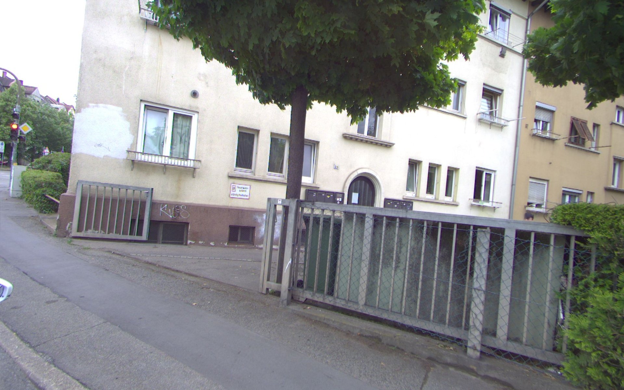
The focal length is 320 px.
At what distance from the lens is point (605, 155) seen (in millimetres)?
14599

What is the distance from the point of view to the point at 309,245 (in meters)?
3.97

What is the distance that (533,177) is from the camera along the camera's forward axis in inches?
505

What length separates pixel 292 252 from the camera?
337 inches

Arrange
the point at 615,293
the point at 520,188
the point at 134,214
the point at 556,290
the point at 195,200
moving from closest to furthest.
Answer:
1. the point at 615,293
2. the point at 556,290
3. the point at 134,214
4. the point at 195,200
5. the point at 520,188

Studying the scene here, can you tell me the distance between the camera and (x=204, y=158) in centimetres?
763

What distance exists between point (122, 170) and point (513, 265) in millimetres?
7264

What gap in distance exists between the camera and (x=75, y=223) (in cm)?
645

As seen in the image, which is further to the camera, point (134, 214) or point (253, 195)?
point (253, 195)

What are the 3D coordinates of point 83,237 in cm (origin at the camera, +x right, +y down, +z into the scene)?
(-465, 65, 648)

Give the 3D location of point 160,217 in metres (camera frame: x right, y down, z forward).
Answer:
(-3.41, 0.30, 7.17)

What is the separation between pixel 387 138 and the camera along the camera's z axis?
32.0ft

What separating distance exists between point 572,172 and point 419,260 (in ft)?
47.8

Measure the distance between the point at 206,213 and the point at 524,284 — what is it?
6.50m

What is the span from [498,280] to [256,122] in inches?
259

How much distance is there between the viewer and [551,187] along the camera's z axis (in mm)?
13267

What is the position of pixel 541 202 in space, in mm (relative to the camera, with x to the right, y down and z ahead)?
(8669, -45, 12158)

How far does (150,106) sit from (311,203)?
533 cm

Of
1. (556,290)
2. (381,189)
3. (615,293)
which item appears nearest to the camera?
(615,293)

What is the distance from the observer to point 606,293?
2433 mm

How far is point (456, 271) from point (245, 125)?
6.29 meters

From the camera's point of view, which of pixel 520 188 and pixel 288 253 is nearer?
pixel 288 253

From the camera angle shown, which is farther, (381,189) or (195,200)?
(381,189)
